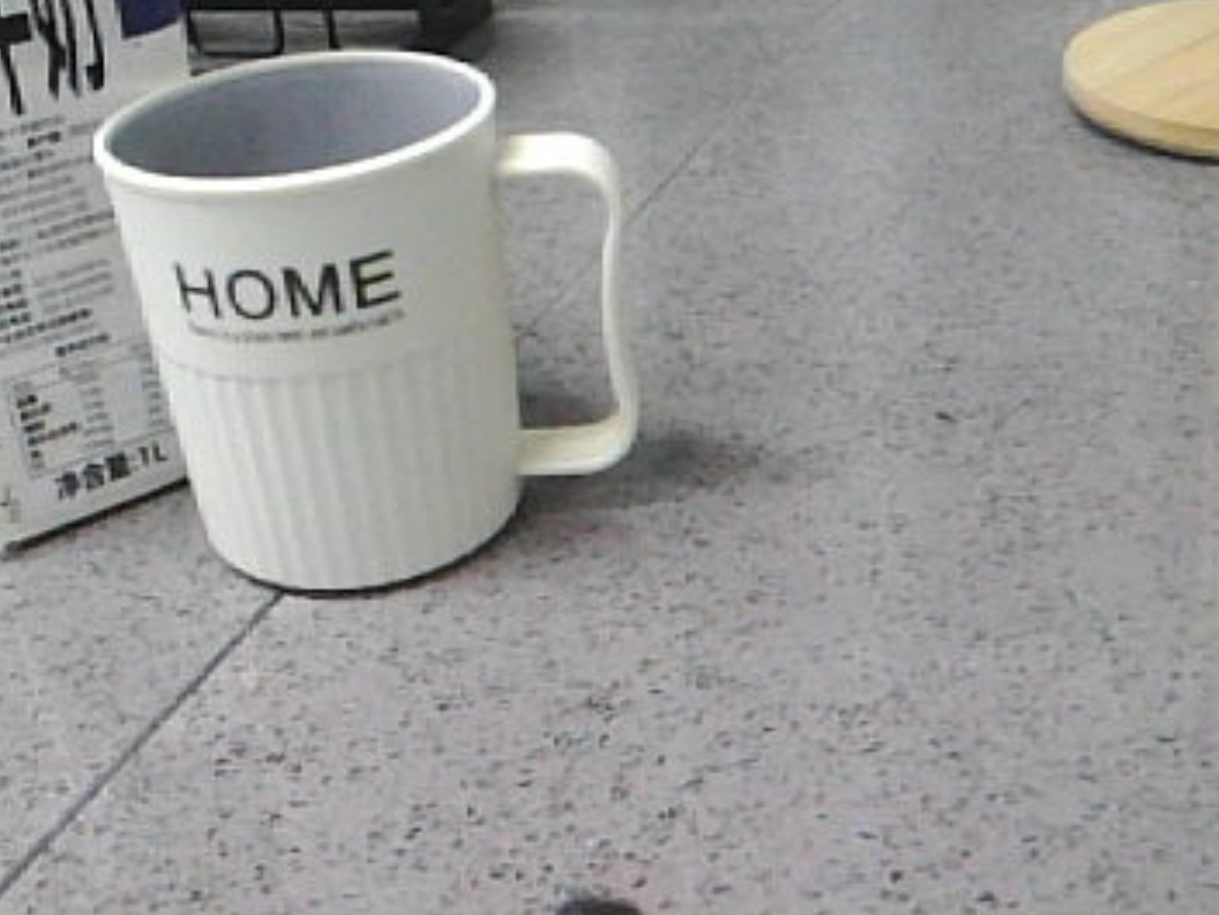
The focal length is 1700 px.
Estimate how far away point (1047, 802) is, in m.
0.30
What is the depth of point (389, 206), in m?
0.33
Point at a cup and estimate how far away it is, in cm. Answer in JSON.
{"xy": [309, 216], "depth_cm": 32.4}
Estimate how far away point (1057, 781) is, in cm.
30.4
